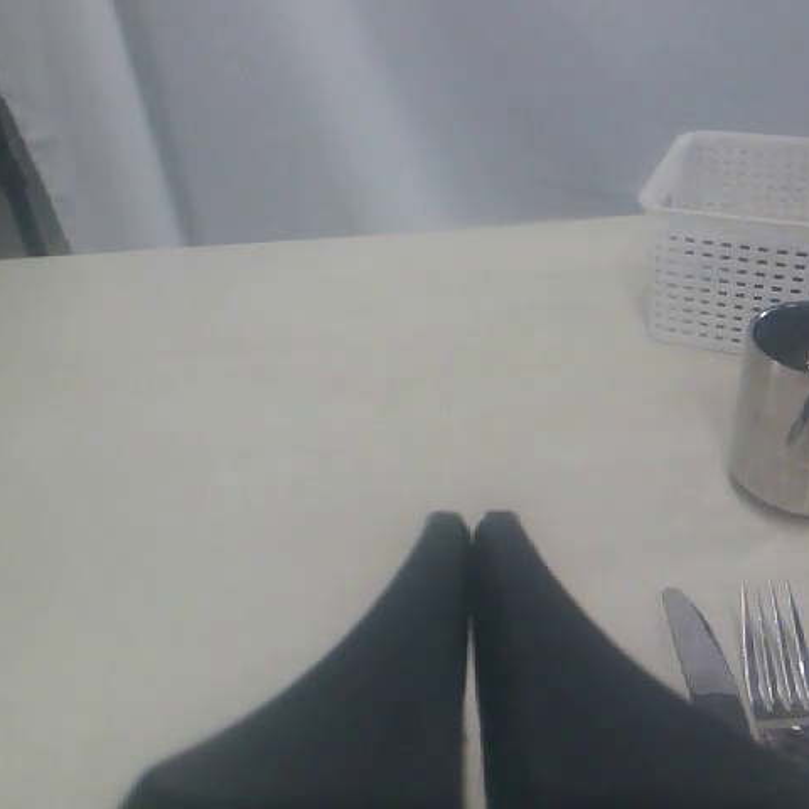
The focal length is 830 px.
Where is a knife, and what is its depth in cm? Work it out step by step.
Pixel: (703, 648)
Edges: (681, 669), (724, 655)
Apparent size = √((724 - 681)² + (669 - 655)²) = 45 px
True size ≈ 1.8 cm
Distance = focal length · true size / apparent size = 830 · 1.8 / 45 = 33.2 cm
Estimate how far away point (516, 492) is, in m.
0.414
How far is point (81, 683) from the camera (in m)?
0.336
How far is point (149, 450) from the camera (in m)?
0.460
